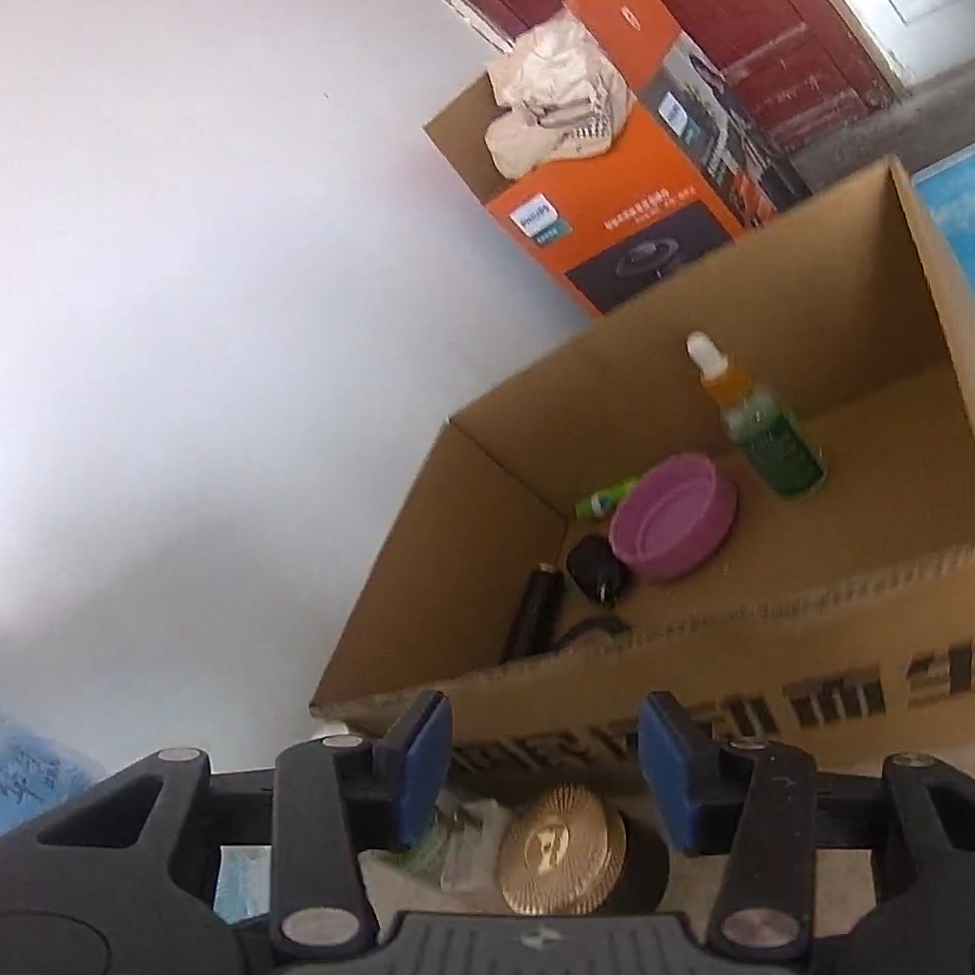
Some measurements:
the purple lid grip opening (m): 0.07
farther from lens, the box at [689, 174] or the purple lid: box
